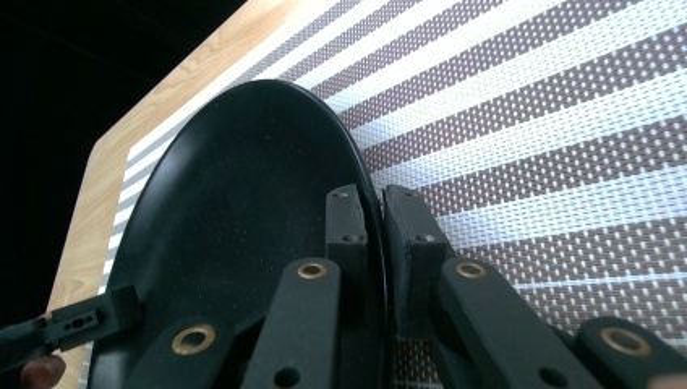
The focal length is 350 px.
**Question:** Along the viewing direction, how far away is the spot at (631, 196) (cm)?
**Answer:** It's 8.2 cm away.

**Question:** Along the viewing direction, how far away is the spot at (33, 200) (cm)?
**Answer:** It's 97.1 cm away.

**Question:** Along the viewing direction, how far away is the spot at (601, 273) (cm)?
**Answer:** It's 8.2 cm away.

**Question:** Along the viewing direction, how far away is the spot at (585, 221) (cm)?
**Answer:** It's 8.7 cm away.

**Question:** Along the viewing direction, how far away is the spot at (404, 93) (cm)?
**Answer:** It's 13.7 cm away.

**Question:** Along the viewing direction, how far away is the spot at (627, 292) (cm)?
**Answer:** It's 7.8 cm away.

